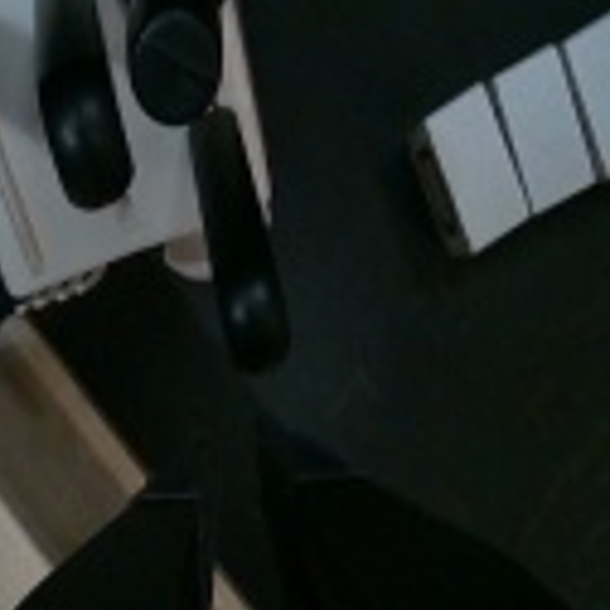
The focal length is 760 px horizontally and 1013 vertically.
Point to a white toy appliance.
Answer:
(65, 21)

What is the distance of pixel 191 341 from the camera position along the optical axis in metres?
0.281

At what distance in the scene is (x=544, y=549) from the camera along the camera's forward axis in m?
0.282

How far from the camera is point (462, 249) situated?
10.16 inches

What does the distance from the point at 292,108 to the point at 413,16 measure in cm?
4.8

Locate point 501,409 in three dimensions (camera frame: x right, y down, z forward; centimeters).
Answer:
(7.0, 2.8, 28.0)

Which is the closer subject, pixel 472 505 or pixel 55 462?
pixel 55 462

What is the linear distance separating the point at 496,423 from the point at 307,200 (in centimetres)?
9.1

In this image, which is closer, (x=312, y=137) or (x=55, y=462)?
(x=55, y=462)

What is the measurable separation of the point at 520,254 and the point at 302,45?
0.095 metres

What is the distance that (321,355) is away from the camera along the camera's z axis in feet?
0.919

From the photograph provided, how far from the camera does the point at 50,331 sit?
0.281 metres

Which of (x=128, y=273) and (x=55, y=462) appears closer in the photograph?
(x=55, y=462)

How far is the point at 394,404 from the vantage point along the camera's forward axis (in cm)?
28.1

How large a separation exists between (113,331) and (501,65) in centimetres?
15.6

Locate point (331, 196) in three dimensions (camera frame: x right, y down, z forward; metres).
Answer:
(0.009, -0.029, 0.278)

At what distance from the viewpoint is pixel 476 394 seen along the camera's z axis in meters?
0.280

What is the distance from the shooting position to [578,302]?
279 millimetres
